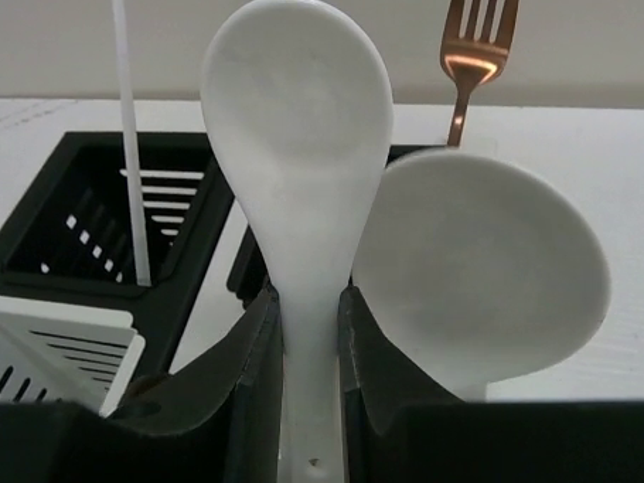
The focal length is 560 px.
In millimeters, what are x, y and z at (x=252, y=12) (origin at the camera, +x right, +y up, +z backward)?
(-16, 52, -126)

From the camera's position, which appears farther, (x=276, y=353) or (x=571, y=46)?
(x=571, y=46)

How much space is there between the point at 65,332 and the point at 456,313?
15.9cm

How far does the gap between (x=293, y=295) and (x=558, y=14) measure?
318 millimetres

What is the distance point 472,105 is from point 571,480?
43.6 centimetres

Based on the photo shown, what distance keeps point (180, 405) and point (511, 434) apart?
5.4cm

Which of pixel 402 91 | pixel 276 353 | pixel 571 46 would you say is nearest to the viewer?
pixel 276 353

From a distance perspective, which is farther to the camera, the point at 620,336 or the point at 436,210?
the point at 620,336

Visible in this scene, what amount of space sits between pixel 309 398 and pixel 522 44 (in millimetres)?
332

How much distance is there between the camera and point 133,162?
26.6 centimetres

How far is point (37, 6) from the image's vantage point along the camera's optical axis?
45.3cm

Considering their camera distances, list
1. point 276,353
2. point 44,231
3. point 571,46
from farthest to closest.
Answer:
point 571,46, point 44,231, point 276,353

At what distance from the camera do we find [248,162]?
5.52 inches

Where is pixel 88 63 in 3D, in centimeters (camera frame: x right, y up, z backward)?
(-20.7, 15.8, -49.4)

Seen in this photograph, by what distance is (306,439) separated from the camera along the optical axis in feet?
0.497

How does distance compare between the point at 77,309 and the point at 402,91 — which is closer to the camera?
the point at 77,309

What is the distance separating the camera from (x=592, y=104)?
0.414 metres

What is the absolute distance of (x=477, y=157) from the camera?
0.119m

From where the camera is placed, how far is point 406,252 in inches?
5.66

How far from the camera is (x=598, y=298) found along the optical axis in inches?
4.94

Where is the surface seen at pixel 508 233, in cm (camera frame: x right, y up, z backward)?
(4.4, 0.2, -13.1)

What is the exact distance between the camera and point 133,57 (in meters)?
0.475

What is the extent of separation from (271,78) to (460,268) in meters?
0.066
